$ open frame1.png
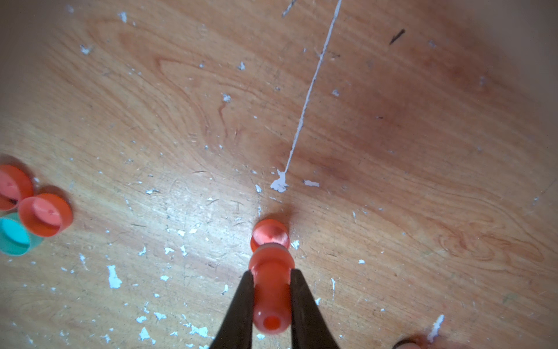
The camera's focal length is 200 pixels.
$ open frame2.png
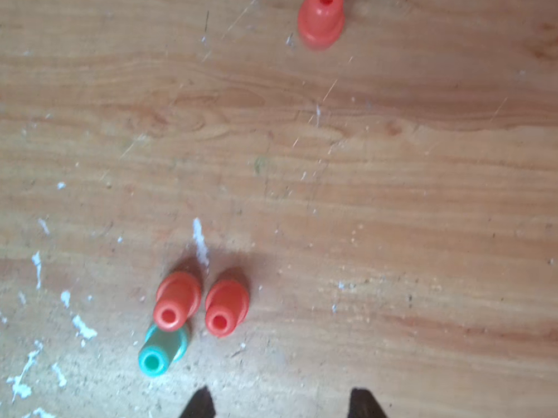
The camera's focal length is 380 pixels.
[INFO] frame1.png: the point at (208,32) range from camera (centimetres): 10.5
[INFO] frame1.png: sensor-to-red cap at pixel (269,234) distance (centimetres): 12.8
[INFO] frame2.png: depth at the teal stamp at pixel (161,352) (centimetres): 20.6
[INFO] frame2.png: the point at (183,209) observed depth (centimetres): 23.3
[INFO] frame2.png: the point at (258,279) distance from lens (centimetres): 23.7
